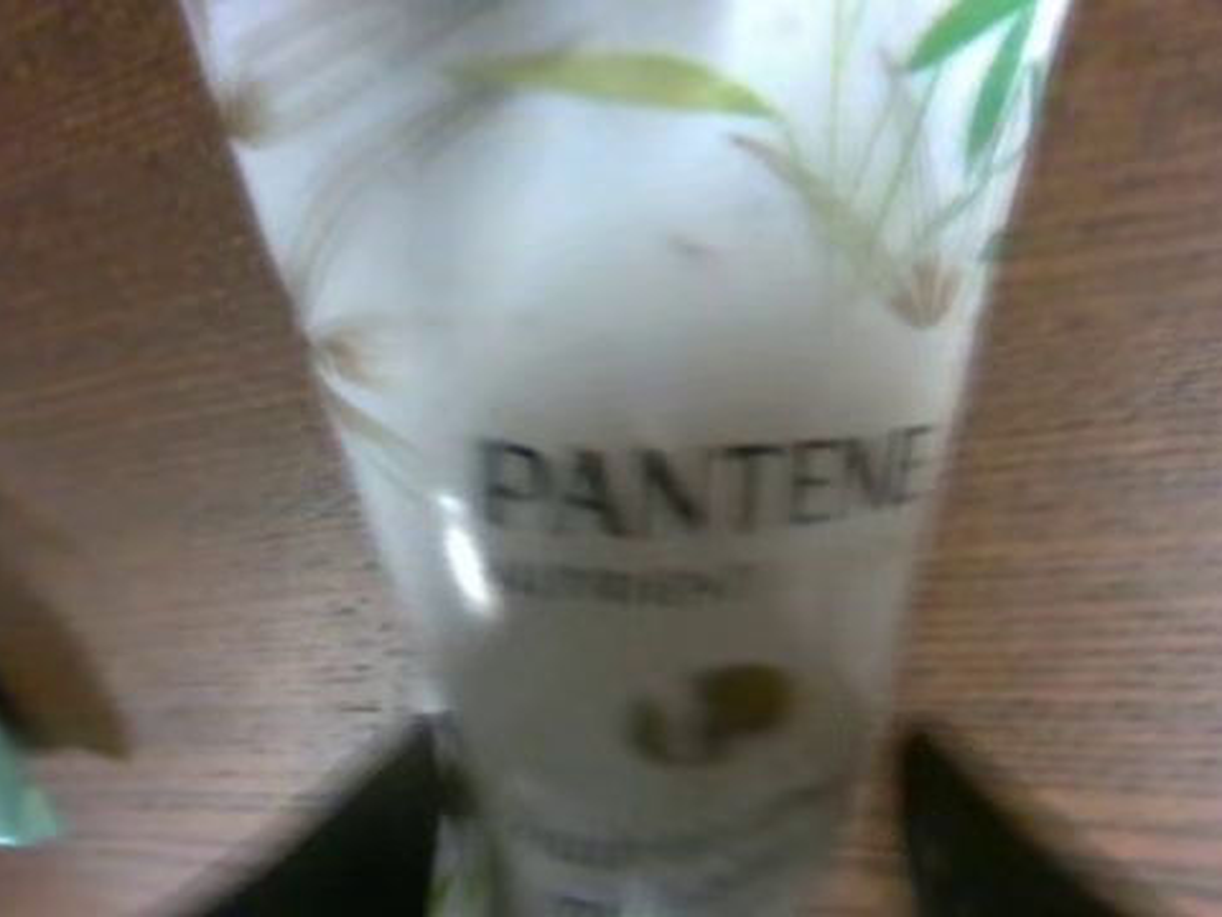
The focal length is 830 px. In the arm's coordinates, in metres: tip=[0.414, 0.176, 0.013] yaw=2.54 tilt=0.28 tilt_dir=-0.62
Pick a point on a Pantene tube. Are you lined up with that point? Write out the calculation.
Pantene tube: pixel (630, 212)
Where the gripper would land: (658, 759)
Error right in the image ≈ -0.002 m
Error up in the image ≈ 0.061 m
Image right, in the arm's axes = (cos(yaw), sin(yaw)) = (cos(2.54), sin(2.54)) = (-0.824, 0.566)
Image up, in the arm's axes = (-sin(yaw), cos(yaw)) = (-0.566, -0.824)
Move = error right · image right + error up · image up = -0.002 · (-0.824, 0.566) + 0.061 · (-0.566, -0.824) = (-0.033, -0.051) m
Target = tip + move = (0.414, 0.176) + (-0.033, -0.051) = (0.381, 0.125) m
Length of the move = √((-0.033)² + (-0.051)²) = 0.061 m
Lined up (within 0.02 m)? 0.061 ≥ 0.02, so no
